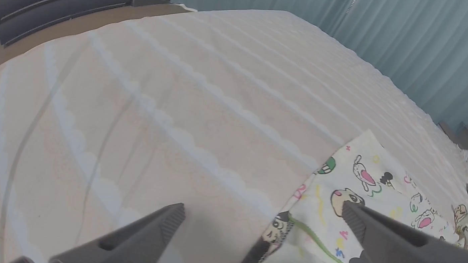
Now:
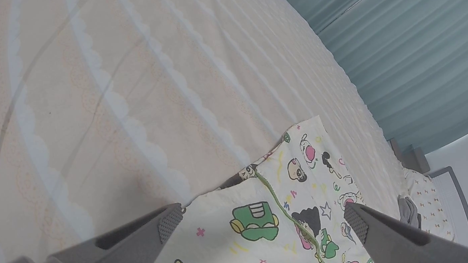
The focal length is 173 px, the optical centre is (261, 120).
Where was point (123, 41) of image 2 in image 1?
[110, 109]
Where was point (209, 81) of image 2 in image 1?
[223, 130]
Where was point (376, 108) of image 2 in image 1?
[415, 94]
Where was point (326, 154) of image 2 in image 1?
[388, 175]
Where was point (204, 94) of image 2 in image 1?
[220, 150]
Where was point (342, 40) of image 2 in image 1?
[359, 34]
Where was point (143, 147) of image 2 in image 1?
hidden
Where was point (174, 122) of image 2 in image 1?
[184, 202]
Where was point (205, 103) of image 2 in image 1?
[222, 162]
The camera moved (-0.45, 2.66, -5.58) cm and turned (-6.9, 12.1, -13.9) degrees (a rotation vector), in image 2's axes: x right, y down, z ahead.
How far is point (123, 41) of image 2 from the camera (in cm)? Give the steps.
Match in image 1: (110, 109)
Lens distortion: too large to triangulate
Depth by eye: about 14.9 cm
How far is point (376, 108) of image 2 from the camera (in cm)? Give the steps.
Match in image 1: (415, 94)
Lens distortion: too large to triangulate
Depth by eye: about 138.2 cm
